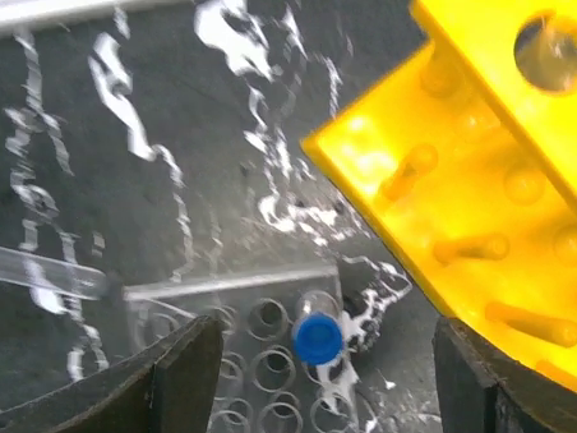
Query: To back off from the yellow peg rack at x=526, y=242, should the gripper slide right or left?
Result: left
Query: To bring the blue-capped test tube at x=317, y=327 to the yellow peg rack at x=526, y=242, is the motion to the right or to the left in the image?
Result: right
Query: Relative to the photo, should the yellow peg rack at x=526, y=242 be pushed down or up so it arrives at the blue-capped test tube?
Result: down
Query: versus the blue-capped test tube, is the yellow peg rack at x=526, y=242 farther or closer in camera depth?
Result: farther
